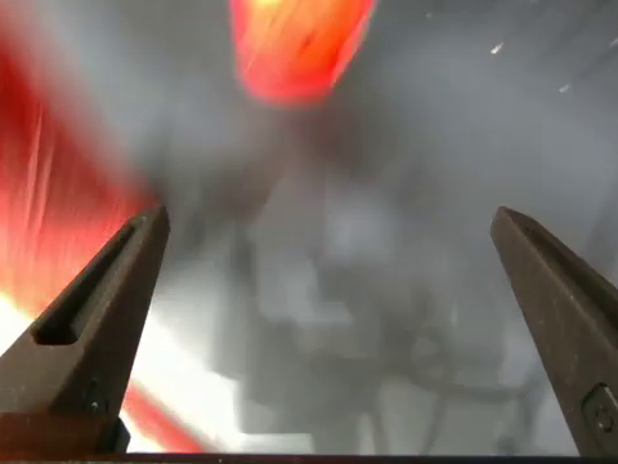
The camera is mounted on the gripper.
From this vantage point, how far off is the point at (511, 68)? About 11.8 in.
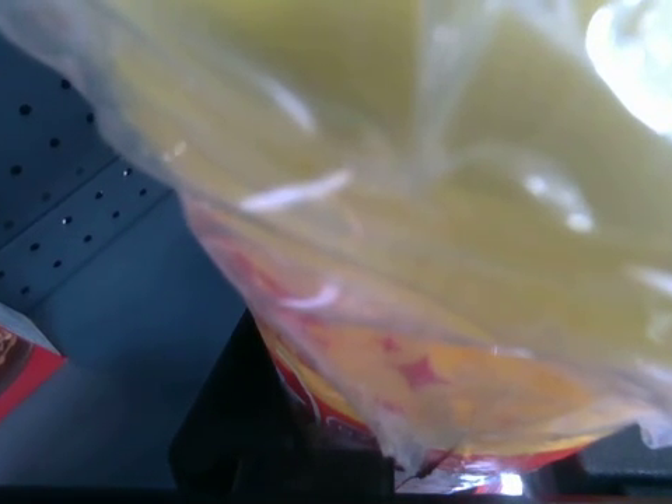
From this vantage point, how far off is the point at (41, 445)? About 10.6 in.
